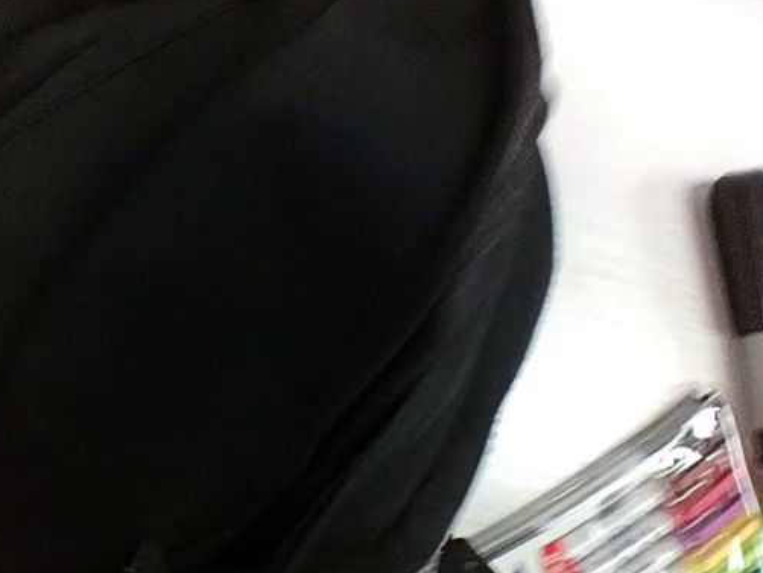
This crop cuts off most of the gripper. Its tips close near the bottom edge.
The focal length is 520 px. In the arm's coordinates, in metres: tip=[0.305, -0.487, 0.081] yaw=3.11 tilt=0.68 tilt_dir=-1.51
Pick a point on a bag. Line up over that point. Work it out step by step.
Bag: at (192, 228)
Where the gripper would land: (321, 516)
Gap right in the image ≈ -0.039 m
Gap up in the image ≈ 0.086 m
Image right, in the arm's axes = (cos(yaw), sin(yaw)) = (cos(3.11), sin(3.11)) = (-1.000, 0.032)
Image up, in the arm's axes = (-sin(yaw), cos(yaw)) = (-0.032, -1.000)
Move = gap right × image right + gap up × image up = -0.039 × (-1.000, 0.032) + 0.086 × (-0.032, -1.000) = (0.036, -0.087) m
Target = tip + move = (0.305, -0.487) + (0.036, -0.087) = (0.341, -0.574) m
Distance to move = √(0.036² + (-0.087)²) = 0.094 m
Lined up before the move (within 0.02 m)? 0.094 ≥ 0.02, so no
